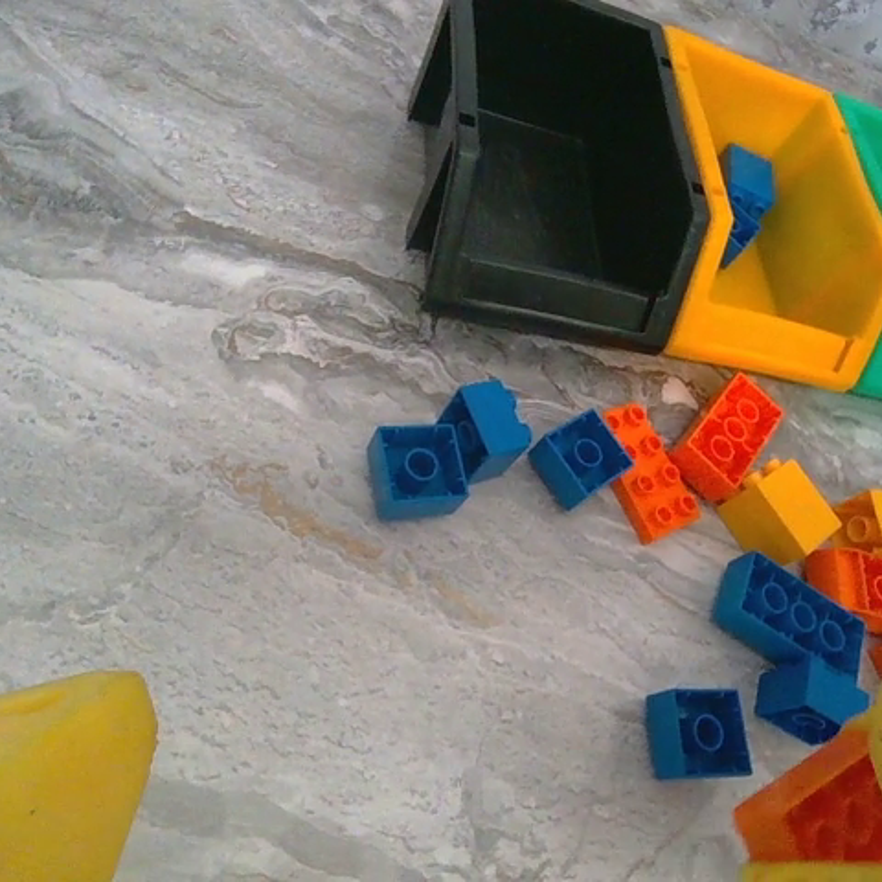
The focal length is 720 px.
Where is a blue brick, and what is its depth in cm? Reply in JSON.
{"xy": [695, 724], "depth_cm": 27.1}
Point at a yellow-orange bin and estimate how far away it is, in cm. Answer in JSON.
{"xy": [825, 326], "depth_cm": 39.8}
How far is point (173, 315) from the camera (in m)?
0.289
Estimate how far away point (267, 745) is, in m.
0.234
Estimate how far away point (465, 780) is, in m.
0.253
